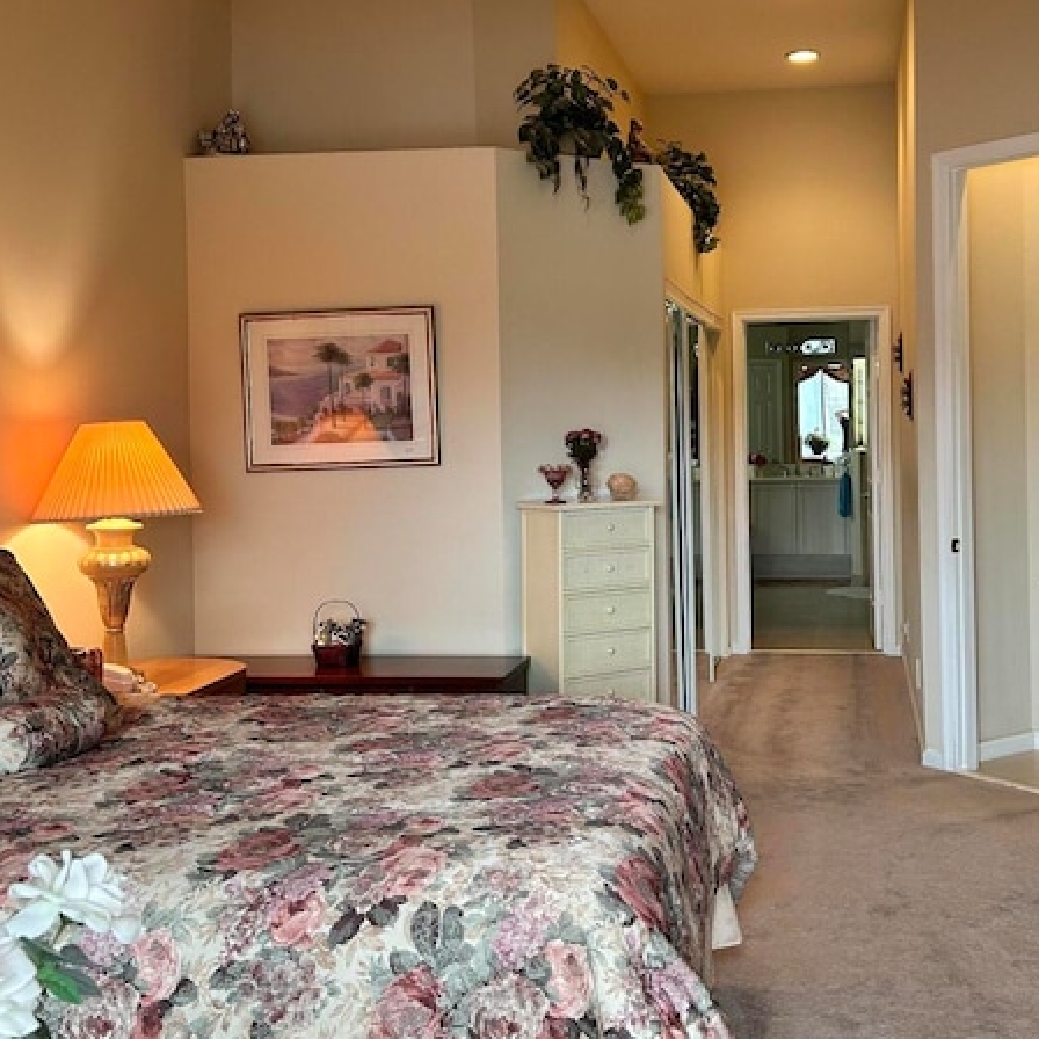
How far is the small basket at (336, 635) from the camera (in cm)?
502.7
